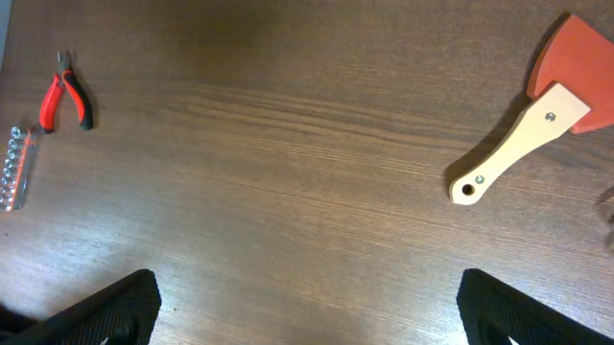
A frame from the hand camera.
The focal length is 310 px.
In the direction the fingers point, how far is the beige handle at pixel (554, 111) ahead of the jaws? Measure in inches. 7.4
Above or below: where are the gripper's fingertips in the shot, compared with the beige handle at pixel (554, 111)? below
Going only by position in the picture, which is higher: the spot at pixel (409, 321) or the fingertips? the fingertips
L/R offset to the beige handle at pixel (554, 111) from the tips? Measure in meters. right 0.212
